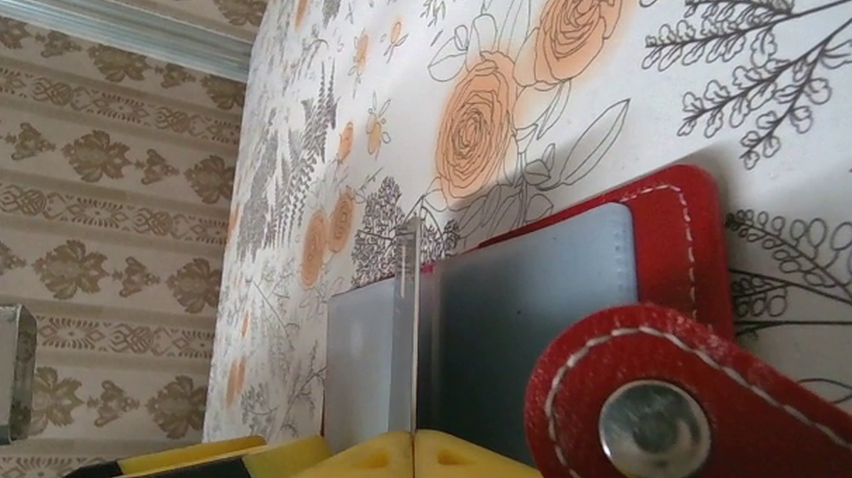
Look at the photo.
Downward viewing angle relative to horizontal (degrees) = 26
